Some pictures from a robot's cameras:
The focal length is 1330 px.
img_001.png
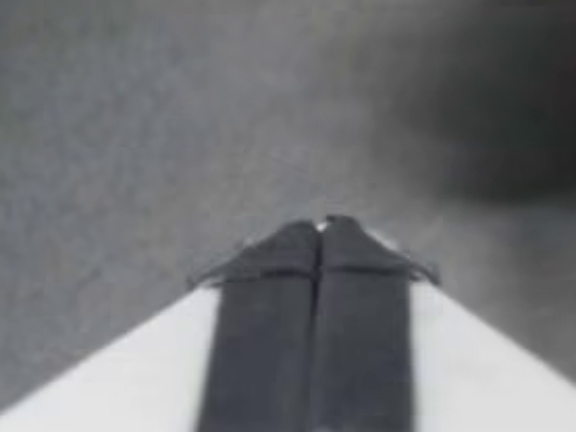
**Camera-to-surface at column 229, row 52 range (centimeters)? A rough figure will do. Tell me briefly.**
Looks like 39cm.

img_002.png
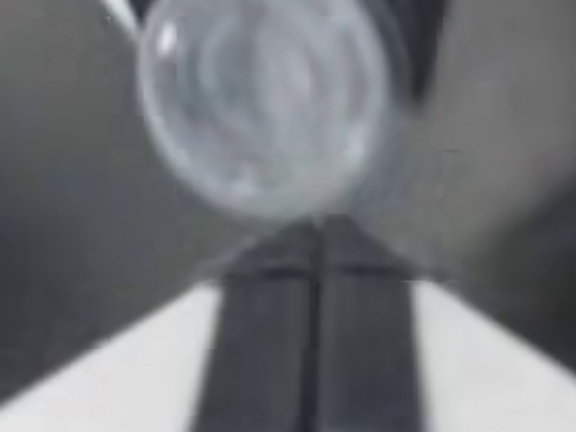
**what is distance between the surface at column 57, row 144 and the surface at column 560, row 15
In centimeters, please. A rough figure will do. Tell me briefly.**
approx 20cm

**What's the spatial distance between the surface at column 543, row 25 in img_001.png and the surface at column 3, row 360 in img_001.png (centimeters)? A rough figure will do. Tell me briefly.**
Looks like 17cm.

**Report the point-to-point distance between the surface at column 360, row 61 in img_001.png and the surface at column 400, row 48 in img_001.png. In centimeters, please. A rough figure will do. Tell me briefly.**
About 1cm, straight-line.

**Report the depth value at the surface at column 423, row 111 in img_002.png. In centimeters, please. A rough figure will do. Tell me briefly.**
About 39cm.

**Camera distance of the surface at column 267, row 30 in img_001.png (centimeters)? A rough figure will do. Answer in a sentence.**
The surface at column 267, row 30 in img_001.png sits about 39cm away.

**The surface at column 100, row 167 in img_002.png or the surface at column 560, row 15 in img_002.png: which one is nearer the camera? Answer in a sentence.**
The surface at column 560, row 15 in img_002.png sits closer.

